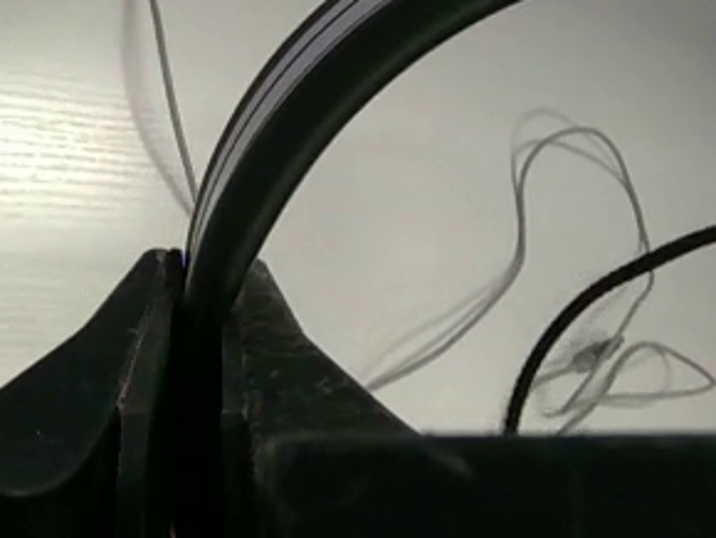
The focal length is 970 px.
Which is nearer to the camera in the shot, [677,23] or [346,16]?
[346,16]

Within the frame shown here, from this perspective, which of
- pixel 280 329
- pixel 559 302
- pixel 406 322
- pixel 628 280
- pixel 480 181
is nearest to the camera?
pixel 280 329

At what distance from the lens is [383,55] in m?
0.110

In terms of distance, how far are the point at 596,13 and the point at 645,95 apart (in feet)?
0.277

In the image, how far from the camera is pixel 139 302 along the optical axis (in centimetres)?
11.7

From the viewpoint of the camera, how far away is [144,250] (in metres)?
0.459

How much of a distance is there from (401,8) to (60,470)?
0.066 meters

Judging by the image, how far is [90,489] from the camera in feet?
0.204

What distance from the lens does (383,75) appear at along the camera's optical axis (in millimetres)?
112

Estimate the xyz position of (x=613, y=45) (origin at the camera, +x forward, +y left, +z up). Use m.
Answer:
(0.767, -0.198, 0.175)

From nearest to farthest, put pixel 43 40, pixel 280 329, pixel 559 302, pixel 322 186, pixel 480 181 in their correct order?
pixel 280 329 < pixel 43 40 < pixel 322 186 < pixel 480 181 < pixel 559 302

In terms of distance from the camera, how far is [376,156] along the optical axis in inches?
22.58

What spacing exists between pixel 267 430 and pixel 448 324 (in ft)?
1.753

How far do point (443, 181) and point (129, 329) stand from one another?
0.517 metres

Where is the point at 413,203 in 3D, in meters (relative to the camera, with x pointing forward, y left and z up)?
(0.595, -0.033, 0.040)

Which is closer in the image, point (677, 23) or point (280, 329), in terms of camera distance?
point (280, 329)

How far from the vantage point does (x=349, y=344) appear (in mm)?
552

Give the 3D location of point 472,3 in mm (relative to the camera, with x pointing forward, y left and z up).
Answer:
(110, -13, 30)

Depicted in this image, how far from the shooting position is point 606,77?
2.477ft

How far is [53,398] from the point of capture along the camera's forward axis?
0.088 m

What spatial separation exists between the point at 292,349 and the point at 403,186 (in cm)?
49.2

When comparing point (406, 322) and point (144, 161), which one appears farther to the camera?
point (406, 322)

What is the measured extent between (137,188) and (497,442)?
1.432 feet
